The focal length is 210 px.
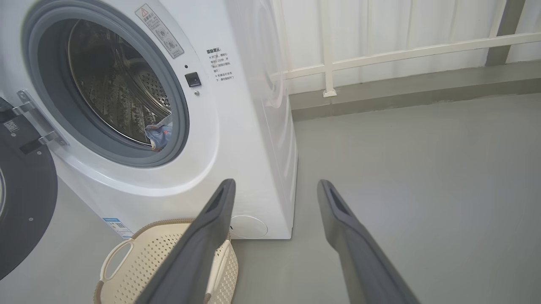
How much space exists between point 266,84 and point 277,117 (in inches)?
4.24

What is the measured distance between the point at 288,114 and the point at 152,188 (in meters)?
0.494

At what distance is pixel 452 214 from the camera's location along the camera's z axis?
21.47 inches

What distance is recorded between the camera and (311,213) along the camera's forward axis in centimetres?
66.4

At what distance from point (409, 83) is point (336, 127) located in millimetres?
512

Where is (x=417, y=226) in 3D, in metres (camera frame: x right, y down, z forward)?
(0.398, 0.153, 0.545)

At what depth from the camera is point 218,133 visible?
390mm

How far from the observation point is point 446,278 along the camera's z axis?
43.2 centimetres

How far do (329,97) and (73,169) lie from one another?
1184mm

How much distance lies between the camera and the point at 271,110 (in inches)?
18.63

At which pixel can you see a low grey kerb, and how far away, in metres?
[401,86], 1.117 metres

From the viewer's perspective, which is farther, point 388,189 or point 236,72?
point 388,189

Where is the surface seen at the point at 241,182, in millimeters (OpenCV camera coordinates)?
(-62, 29, 461)

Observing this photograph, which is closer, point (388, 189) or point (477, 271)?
point (477, 271)

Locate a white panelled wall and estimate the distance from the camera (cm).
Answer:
(401,25), 101.4 cm

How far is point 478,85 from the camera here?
3.105ft

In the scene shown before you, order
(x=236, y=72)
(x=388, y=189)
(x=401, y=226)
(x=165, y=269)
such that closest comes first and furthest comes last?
(x=165, y=269) < (x=236, y=72) < (x=401, y=226) < (x=388, y=189)

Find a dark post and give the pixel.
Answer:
(503, 29)

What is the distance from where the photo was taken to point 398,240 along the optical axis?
0.528m

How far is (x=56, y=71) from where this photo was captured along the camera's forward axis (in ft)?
1.434

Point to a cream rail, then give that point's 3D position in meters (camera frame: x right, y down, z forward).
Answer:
(422, 54), at (0.812, -0.612, 1.061)
